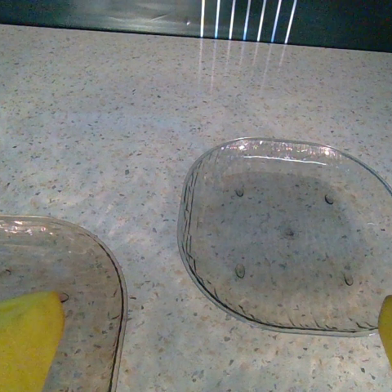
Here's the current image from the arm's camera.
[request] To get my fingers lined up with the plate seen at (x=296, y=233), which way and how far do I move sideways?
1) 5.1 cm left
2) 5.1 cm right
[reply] 2)
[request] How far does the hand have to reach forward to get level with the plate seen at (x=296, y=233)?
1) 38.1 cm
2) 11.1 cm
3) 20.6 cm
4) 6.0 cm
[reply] 2)
